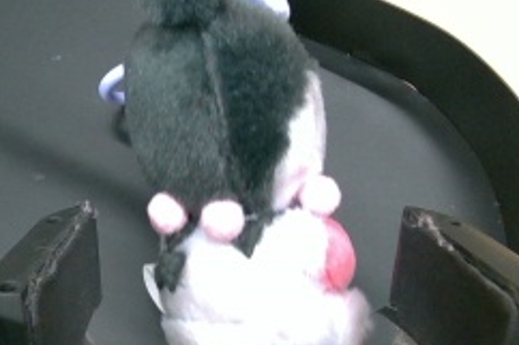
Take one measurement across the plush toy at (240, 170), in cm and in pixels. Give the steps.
Real size ≈ 4.2 cm
Endpoints: (154, 189), (322, 153)
Size in the image = sqrt((322 - 154)^2 + (189 - 153)^2) = 172 px
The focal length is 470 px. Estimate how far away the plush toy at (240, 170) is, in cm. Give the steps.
Depth = focal length * real size / size in the image = 470 * 4.2 / 172 = 11.5 cm
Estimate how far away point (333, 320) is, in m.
0.109
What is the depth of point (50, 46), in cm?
18.1
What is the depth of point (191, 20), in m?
0.103
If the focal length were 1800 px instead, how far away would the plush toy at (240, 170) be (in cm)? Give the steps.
Depth = focal length * real size / size in the image = 1800 * 4.2 / 172 = 44.0 cm
